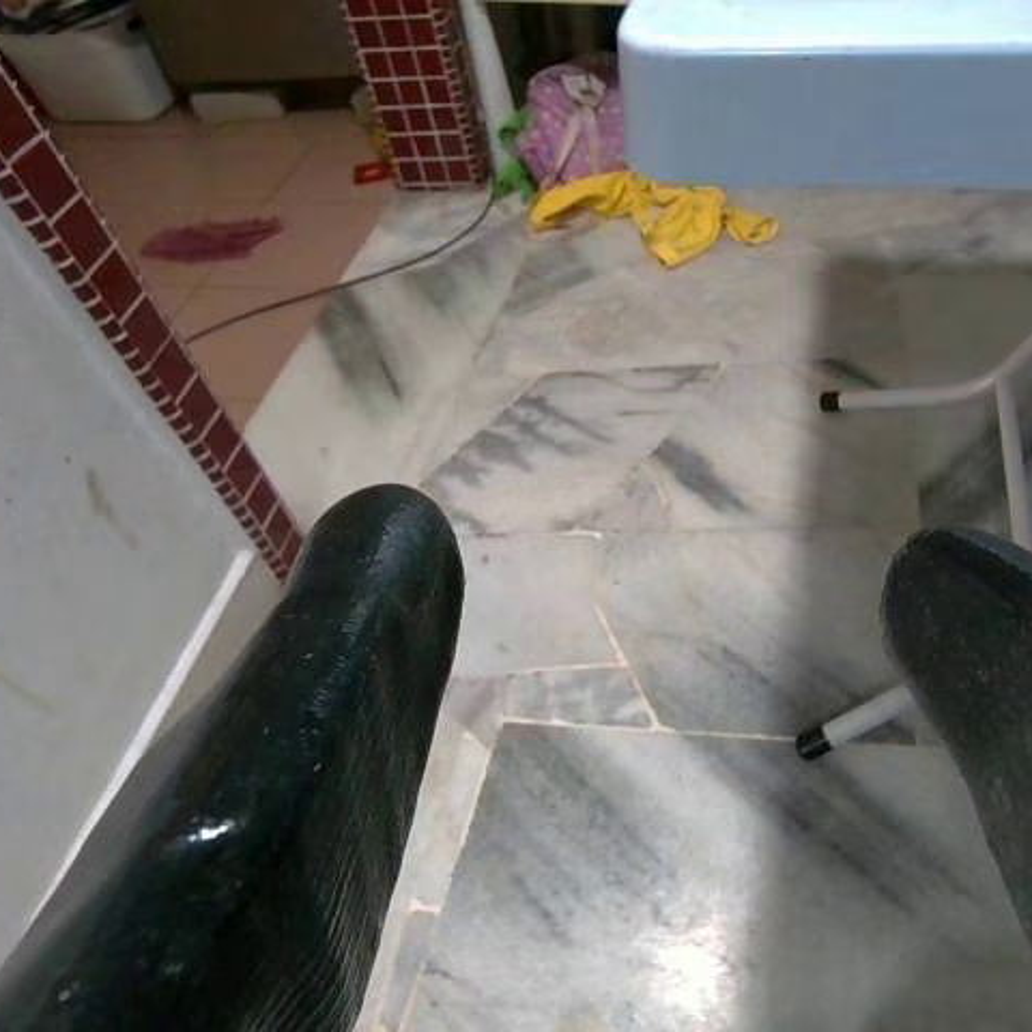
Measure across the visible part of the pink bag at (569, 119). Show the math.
Actual size ≈ 19.8 cm
Edges: (561, 65), (578, 178)
Size in the image = √((578 - 561)² + (178 - 65)²) = 114 px
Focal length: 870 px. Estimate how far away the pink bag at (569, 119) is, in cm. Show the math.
Depth = focal length · actual size / size in the image = 870 · 19.8 / 114 = 151.1 cm
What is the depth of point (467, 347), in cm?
129.6
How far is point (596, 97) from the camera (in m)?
1.44
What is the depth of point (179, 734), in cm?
6.4
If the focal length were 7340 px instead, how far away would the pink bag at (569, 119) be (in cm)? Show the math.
Depth = focal length · actual size / size in the image = 7340 · 19.8 / 114 = 1274.8 cm
